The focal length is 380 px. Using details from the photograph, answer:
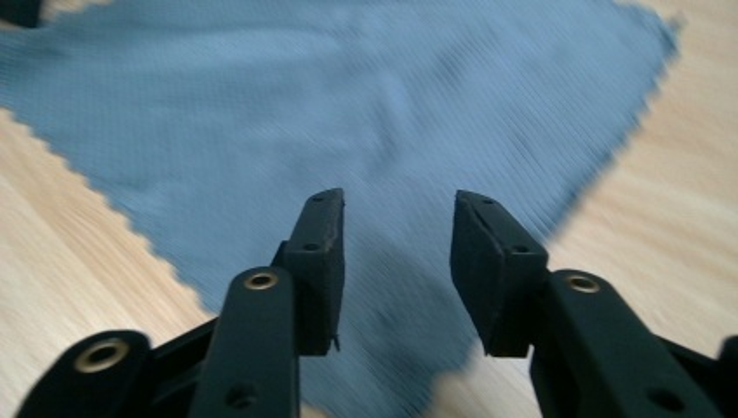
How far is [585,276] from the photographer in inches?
2.69

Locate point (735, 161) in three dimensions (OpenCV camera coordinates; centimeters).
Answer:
(14.1, -1.8, 14.5)

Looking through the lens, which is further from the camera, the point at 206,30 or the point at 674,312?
the point at 206,30

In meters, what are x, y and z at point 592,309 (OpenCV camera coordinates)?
(0.036, 0.016, 0.060)

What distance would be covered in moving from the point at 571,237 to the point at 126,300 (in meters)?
0.144

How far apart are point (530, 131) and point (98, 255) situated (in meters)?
0.163

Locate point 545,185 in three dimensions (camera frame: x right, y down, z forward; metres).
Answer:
(0.065, -0.008, 0.138)

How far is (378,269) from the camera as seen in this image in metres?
0.120

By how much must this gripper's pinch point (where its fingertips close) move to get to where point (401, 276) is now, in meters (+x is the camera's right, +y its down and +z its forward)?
(0.001, 0.015, 0.007)

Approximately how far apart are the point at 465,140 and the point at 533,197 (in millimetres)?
34

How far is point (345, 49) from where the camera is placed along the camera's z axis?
17.8cm

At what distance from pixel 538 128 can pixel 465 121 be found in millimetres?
30

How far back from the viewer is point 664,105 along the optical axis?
161mm

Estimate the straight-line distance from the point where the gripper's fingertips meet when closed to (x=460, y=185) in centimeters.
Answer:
3.8

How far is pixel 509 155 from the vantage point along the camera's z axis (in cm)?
14.5

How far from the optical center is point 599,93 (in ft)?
0.539

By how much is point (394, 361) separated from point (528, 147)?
0.096m

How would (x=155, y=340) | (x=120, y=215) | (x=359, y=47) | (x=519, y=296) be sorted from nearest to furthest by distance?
1. (x=519, y=296)
2. (x=155, y=340)
3. (x=120, y=215)
4. (x=359, y=47)

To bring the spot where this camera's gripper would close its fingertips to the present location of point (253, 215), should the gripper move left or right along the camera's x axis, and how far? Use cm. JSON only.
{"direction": "left", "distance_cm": 4.9}

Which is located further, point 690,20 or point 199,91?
point 690,20

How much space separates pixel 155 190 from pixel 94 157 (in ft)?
0.104

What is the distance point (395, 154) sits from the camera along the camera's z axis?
0.145 m

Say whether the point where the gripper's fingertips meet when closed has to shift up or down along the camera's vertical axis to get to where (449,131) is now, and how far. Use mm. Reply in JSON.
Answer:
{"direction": "up", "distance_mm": 37}

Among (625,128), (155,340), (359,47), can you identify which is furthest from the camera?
(359,47)

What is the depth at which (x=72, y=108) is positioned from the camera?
15.7cm

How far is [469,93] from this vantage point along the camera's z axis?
0.537 feet

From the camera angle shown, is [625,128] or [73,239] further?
[625,128]
